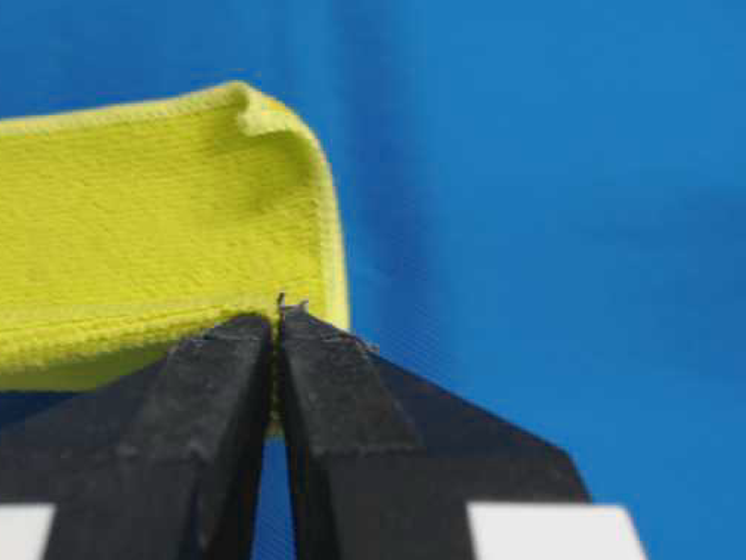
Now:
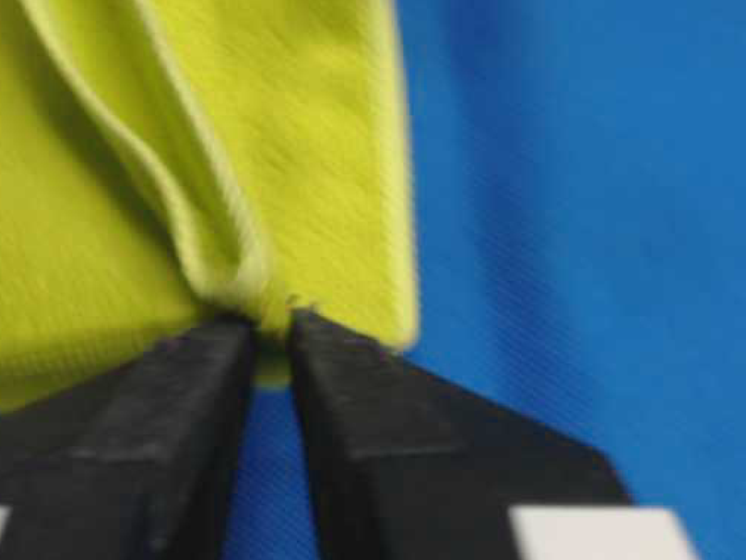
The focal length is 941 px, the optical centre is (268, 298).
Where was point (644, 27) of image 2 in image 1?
[502, 334]
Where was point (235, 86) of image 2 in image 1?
hidden
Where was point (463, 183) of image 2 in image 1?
hidden
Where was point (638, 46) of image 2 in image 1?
[497, 351]
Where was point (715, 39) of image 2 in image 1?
[564, 343]
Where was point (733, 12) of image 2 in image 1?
[578, 318]
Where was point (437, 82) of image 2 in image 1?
hidden
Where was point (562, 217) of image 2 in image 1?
hidden
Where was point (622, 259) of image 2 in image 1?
hidden
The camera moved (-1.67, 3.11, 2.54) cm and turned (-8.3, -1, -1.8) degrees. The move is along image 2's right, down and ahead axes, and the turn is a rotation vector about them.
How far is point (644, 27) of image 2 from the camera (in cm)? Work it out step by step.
In image 1: (502, 334)
Lens distortion: small
Corrected for the turn = (502, 334) rotated by (8.3, 1, 1.8) degrees = (522, 205)
Disparity in y = 205 - 27 = 178 px
Pixels from centre = 205 - 298 = -93 px
Depth = (focal length * move down - pixels from centre * move ahead) / disparity = (941 * 3.11 - (-93) * 2.54) / 178 = (2926.51 - (-236.22)) / 178 = 3162.73 / 178 = 17.8 cm
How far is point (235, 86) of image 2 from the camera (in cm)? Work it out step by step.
In image 1: hidden, so can't triangulate
Estimated depth ≈ 17.4 cm
